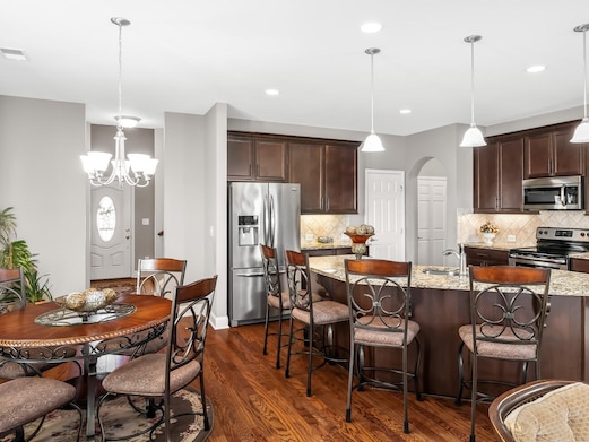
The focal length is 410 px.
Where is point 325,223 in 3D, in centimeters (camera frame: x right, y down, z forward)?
(48, 3, 636)

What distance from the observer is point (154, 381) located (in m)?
2.36

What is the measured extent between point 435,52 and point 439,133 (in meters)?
3.18

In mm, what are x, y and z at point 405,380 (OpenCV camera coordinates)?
(722, 1034, 2645)

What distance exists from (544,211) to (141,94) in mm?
5340

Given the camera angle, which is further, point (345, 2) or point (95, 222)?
point (95, 222)

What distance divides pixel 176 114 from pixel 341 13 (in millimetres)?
3286

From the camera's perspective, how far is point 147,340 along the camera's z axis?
2564mm

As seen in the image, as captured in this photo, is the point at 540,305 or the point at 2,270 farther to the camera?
the point at 2,270

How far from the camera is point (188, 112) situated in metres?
5.37

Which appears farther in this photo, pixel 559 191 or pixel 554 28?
pixel 559 191

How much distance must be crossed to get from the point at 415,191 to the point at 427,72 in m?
3.32

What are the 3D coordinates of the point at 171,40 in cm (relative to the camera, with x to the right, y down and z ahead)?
(-93, -137, 312)

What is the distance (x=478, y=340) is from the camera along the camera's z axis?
252 cm

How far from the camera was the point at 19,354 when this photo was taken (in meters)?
2.26

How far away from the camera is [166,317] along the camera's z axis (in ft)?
8.37

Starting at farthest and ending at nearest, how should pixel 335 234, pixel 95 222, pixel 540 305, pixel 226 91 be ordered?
pixel 95 222 → pixel 335 234 → pixel 226 91 → pixel 540 305

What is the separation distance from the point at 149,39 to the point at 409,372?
321cm

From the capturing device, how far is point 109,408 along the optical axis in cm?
304

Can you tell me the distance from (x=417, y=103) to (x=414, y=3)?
8.07ft

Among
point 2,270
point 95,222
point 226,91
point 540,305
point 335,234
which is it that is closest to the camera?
point 540,305

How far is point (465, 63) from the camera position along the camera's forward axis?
11.6 feet

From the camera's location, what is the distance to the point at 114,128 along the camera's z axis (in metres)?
7.84
